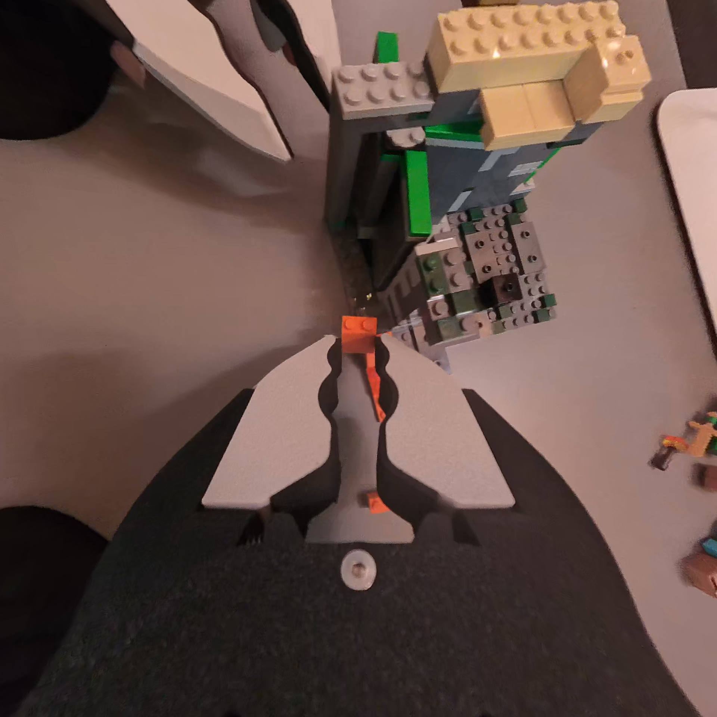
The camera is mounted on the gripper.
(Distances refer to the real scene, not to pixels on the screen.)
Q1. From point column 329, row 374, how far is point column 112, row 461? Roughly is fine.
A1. The distance is about 13 cm.

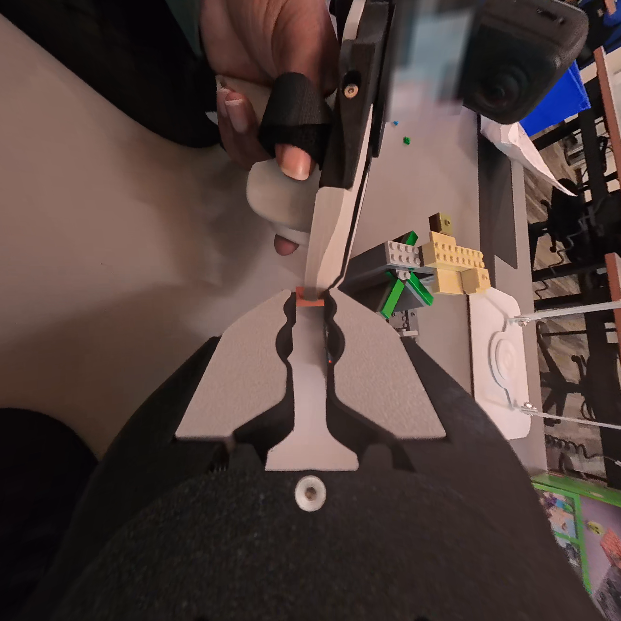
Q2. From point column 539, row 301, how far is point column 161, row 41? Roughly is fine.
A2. The distance is about 216 cm.

